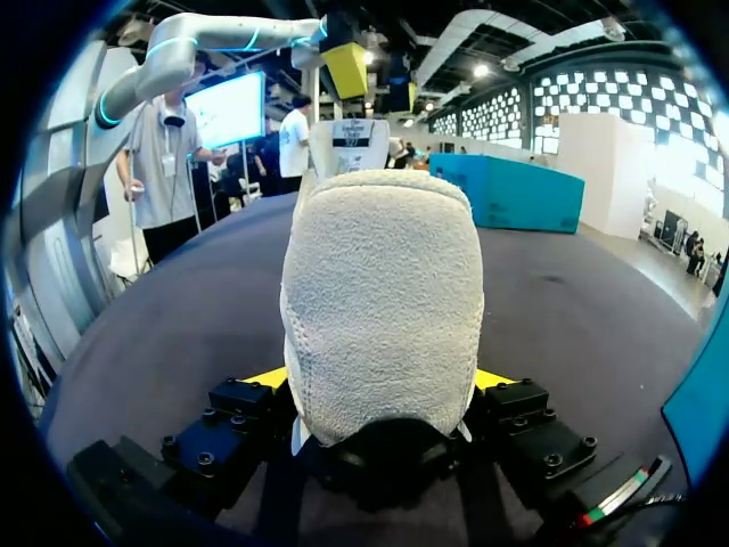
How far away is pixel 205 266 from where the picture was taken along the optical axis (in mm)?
297

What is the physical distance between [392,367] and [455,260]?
3.7 cm

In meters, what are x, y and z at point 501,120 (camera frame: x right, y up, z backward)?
(3.319, 4.363, -4.867)

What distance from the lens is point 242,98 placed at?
132.6 centimetres

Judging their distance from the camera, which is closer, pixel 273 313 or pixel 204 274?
pixel 273 313

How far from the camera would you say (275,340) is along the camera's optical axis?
0.560ft

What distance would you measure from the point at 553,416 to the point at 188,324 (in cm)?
27.9

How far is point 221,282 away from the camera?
253mm

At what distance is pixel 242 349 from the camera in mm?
159

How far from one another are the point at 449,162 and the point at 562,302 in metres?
0.455

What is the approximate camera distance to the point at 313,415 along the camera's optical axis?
0.068 m

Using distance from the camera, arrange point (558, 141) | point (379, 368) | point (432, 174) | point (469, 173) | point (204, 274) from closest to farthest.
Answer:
1. point (379, 368)
2. point (204, 274)
3. point (469, 173)
4. point (432, 174)
5. point (558, 141)

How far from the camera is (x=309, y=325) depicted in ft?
0.228

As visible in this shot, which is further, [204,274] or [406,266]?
[204,274]

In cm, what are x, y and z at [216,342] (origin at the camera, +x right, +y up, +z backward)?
(-13.7, -5.3, -16.3)

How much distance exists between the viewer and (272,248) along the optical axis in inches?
13.42

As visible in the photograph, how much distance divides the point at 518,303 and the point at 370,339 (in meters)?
0.197

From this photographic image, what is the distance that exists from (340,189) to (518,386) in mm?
95

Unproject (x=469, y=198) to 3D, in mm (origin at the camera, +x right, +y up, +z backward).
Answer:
(183, 166, -447)

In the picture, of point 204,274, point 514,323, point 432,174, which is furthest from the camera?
point 432,174

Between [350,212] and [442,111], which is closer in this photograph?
[350,212]

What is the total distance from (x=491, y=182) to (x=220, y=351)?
0.459 meters

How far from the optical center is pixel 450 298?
0.231ft
